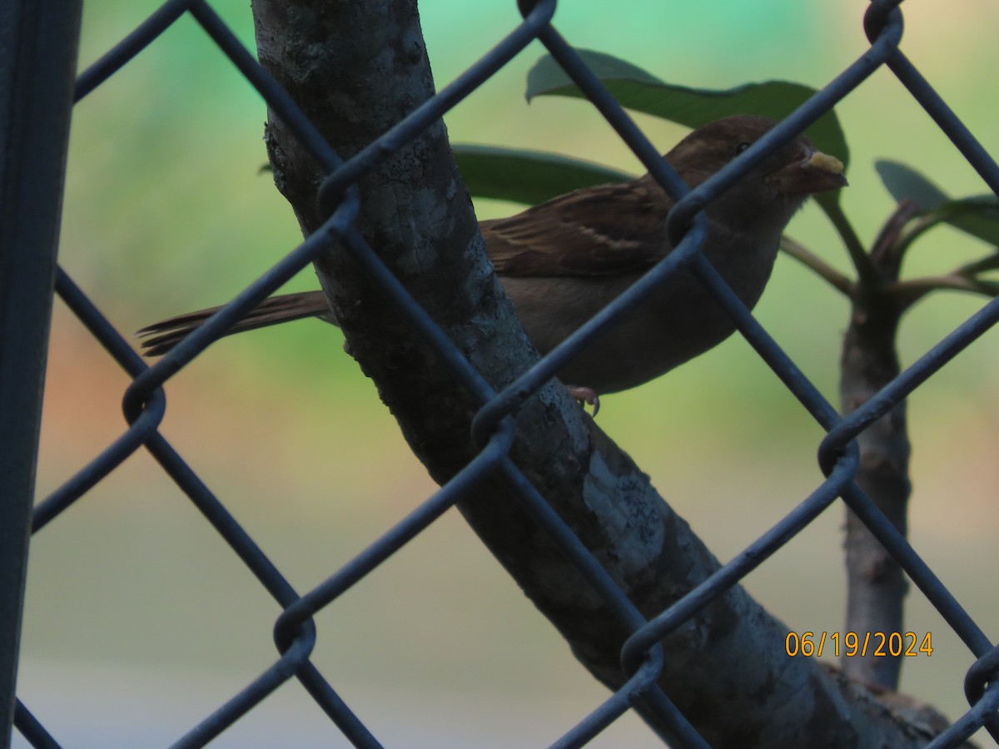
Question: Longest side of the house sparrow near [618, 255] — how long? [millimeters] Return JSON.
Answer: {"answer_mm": 162}

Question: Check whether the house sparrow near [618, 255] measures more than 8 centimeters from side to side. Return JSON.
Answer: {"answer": false}

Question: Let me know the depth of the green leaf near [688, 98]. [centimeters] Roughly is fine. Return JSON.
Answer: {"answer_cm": 34}

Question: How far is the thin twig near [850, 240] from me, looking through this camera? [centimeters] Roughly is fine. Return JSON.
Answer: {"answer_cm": 37}

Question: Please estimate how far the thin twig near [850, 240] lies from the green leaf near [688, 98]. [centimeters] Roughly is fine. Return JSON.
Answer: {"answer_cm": 5}

